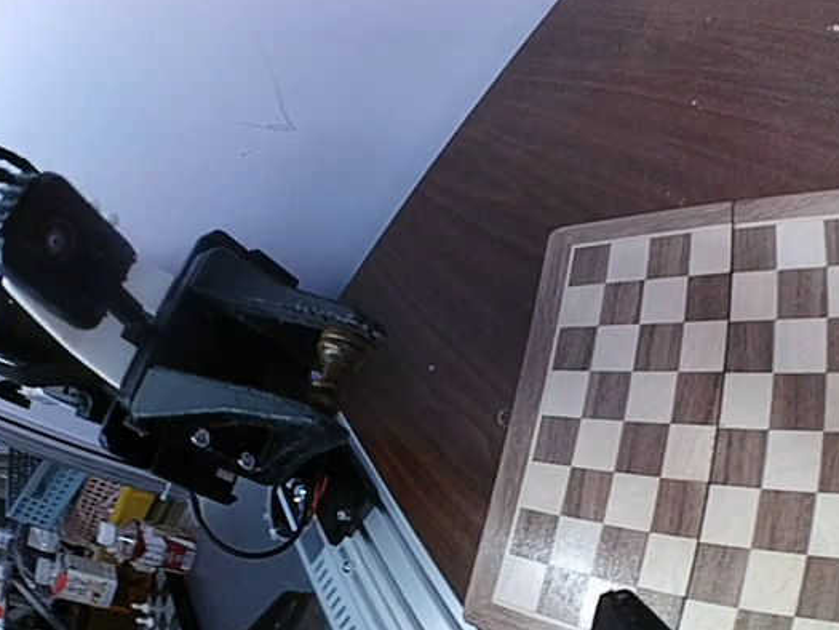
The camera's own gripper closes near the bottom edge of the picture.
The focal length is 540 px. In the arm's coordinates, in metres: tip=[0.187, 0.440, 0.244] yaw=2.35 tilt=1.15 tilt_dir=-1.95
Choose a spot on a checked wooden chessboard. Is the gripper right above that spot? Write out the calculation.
Checked wooden chessboard: at (724, 437)
Where the gripper would land: (730, 609)
Offset right in the picture: about 0.013 m
Offset up in the picture: about 0.088 m
Picture right, in the arm's axes = (cos(yaw), sin(yaw)) = (cos(2.35), sin(2.35)) = (-0.703, 0.711)
Picture up, in the arm's axes = (-sin(yaw), cos(yaw)) = (-0.711, -0.703)
Move = offset right * picture right + offset up * picture up = 0.013 * (-0.703, 0.711) + 0.088 * (-0.711, -0.703) = (-0.072, -0.053) m
New position = tip + move = (0.187, 0.440) + (-0.072, -0.053) = (0.115, 0.387) m
Distance to move = sqrt((-0.072)^2 + (-0.053)^2) = 0.089 m
Lined up (within 0.02 m)? 0.089 >= 0.02, so no
